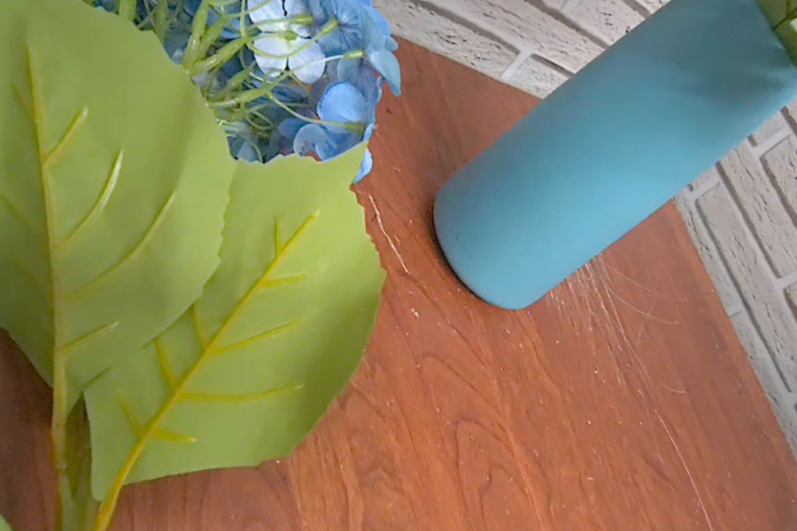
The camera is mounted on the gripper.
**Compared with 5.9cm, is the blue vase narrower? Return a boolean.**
false

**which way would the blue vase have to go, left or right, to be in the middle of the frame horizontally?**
left

